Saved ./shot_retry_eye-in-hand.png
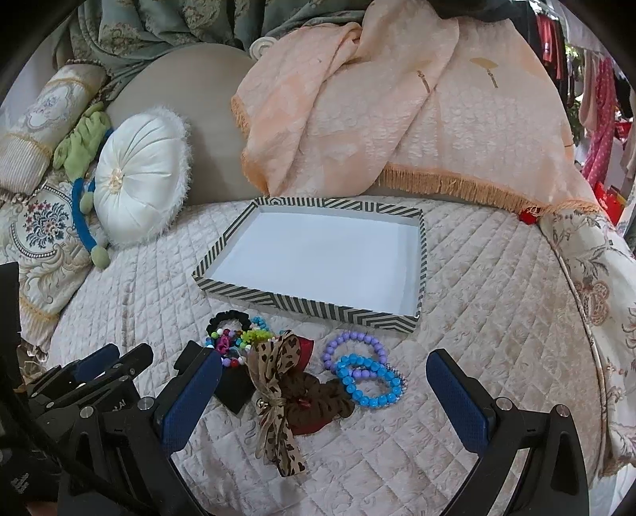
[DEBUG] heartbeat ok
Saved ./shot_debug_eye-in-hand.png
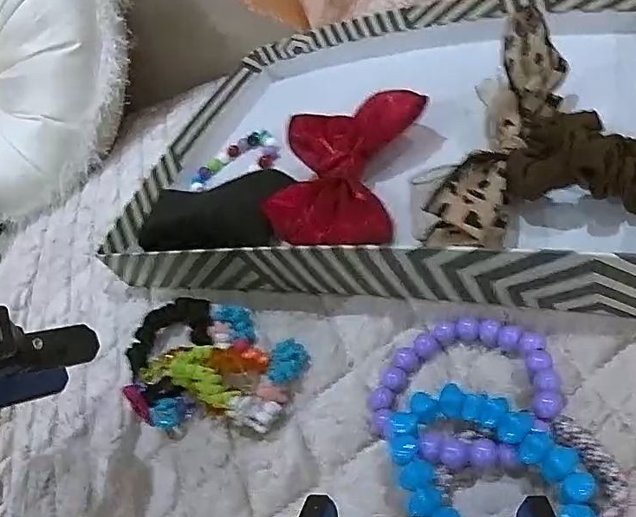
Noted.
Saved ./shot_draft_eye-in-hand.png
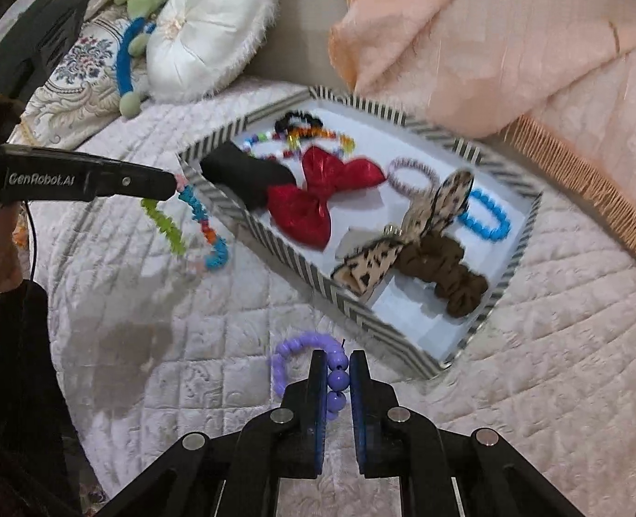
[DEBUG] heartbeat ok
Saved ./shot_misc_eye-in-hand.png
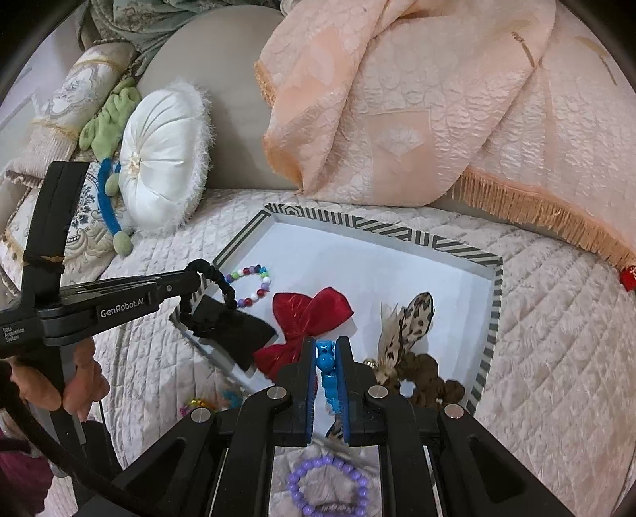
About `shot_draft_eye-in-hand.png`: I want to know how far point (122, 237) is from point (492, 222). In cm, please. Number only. 38.9
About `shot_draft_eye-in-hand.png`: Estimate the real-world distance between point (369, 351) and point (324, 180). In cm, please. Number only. 15.1
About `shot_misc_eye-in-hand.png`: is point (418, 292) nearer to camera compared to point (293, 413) No
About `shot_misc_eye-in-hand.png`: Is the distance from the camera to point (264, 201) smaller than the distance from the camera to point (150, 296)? No
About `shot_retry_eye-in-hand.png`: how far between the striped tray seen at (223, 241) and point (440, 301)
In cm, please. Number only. 36.5
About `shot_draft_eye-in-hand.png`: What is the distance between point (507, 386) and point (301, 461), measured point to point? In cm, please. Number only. 17.4
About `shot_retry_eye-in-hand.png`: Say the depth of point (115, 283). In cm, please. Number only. 43.0
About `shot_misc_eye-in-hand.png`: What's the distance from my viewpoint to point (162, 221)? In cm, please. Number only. 45.0
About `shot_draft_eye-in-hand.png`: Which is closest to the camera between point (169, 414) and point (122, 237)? point (169, 414)
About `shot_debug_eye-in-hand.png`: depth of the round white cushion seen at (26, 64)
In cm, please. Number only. 52.2
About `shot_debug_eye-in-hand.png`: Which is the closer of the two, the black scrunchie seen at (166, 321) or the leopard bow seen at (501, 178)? leopard bow
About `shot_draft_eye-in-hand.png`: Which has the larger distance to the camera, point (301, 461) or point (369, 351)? point (369, 351)
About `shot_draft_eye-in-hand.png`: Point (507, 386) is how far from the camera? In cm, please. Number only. 15.5
